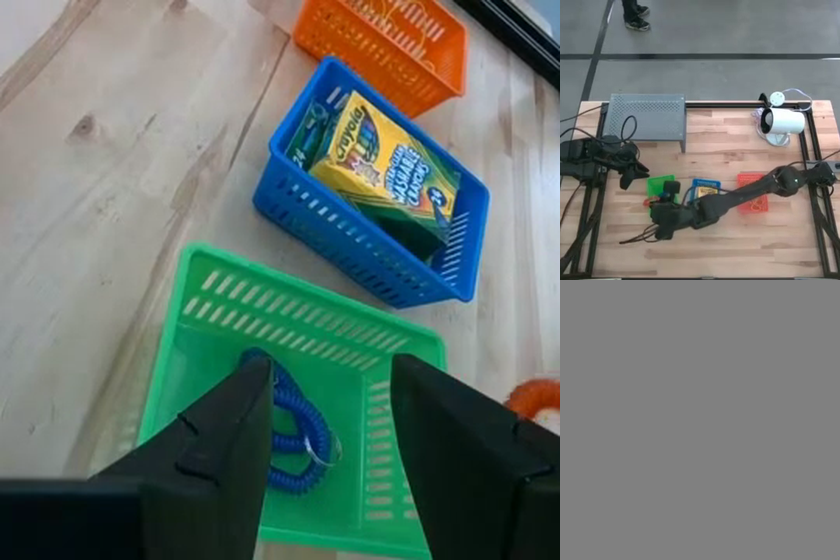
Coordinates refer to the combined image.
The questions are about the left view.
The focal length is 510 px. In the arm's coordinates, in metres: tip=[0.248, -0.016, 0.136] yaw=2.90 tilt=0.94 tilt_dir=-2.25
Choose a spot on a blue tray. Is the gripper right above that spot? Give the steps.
Blue tray: pixel (372, 271)
Where the gripper would land: (149, 459)
Error right in the picture ≈ 0.118 m
Error up in the picture ≈ 0.118 m
Picture right, in the arm's axes = (cos(yaw), sin(yaw)) = (cos(2.90), sin(2.90)) = (-0.971, 0.239)
Picture up, in the arm's axes = (-sin(yaw), cos(yaw)) = (-0.239, -0.971)
Move = error right × picture right + error up × picture up = 0.118 × (-0.971, 0.239) + 0.118 × (-0.239, -0.971) = (-0.143, -0.086) m
Goal = tip + move = (0.248, -0.016) + (-0.143, -0.086) = (0.105, -0.102) m
Distance to move = √((-0.143)² + (-0.086)²) = 0.167 m
Lined up (within 0.02 m)? 0.167 ≥ 0.02, so no
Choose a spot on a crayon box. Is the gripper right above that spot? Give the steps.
Crayon box: pixel (387, 156)
Where the gripper would land: (149, 459)
Error right in the picture ≈ 0.114 m
Error up in the picture ≈ 0.185 m
Picture right, in the arm's axes = (cos(yaw), sin(yaw)) = (cos(2.90), sin(2.90)) = (-0.971, 0.239)
Picture up, in the arm's axes = (-sin(yaw), cos(yaw)) = (-0.239, -0.971)
Move = error right × picture right + error up × picture up = 0.114 × (-0.971, 0.239) + 0.185 × (-0.239, -0.971) = (-0.155, -0.152) m
Goal = tip + move = (0.248, -0.016) + (-0.155, -0.152) = (0.093, -0.168) m
Distance to move = √((-0.155)² + (-0.152)²) = 0.217 m
Lined up (within 0.02 m)? 0.217 ≥ 0.02, so no
